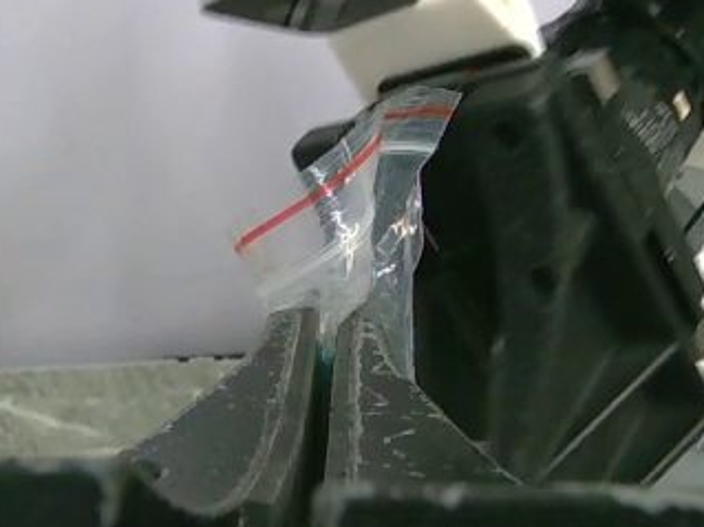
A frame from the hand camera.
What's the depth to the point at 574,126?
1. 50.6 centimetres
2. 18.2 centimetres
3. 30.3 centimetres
2
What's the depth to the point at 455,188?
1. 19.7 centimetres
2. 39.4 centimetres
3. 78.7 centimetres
1
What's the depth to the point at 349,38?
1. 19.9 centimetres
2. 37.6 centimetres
1
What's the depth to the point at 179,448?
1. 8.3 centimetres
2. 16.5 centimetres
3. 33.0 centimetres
1
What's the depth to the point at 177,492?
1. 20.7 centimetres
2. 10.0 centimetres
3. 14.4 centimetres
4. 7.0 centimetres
4
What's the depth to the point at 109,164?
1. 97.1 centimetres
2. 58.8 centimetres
2
